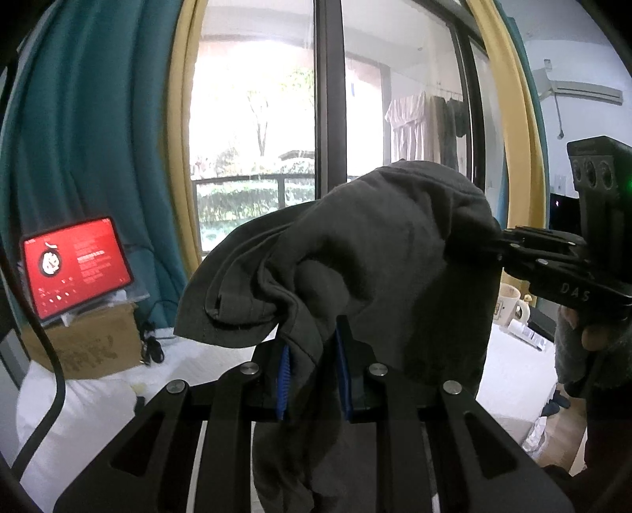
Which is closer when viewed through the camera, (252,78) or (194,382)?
(194,382)

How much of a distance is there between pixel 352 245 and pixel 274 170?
2.111 ft

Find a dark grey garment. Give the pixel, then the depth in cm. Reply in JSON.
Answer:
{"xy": [375, 252], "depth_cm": 12.7}

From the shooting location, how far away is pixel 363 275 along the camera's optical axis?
0.413 feet

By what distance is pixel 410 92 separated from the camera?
1.265 m

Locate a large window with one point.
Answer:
(257, 118)

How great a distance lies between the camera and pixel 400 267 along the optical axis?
136 millimetres

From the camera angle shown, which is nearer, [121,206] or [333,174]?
[121,206]

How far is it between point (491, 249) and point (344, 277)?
10.4 cm

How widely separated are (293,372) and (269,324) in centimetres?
2.8

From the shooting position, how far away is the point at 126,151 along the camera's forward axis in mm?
309

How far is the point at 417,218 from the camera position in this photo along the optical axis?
0.136m

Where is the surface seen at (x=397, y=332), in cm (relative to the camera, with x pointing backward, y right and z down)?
(-13.3, 4.8, 4.3)

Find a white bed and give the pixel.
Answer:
(98, 414)

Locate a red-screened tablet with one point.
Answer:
(77, 266)

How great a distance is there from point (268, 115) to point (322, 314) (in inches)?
27.03

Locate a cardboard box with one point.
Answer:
(91,343)

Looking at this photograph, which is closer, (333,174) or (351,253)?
(351,253)

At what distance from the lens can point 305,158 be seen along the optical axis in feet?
2.288

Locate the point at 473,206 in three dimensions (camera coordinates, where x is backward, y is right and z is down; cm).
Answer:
(-13.8, 10.9, -3.7)

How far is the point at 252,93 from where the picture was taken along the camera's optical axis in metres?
0.564

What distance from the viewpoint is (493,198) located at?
108.0cm
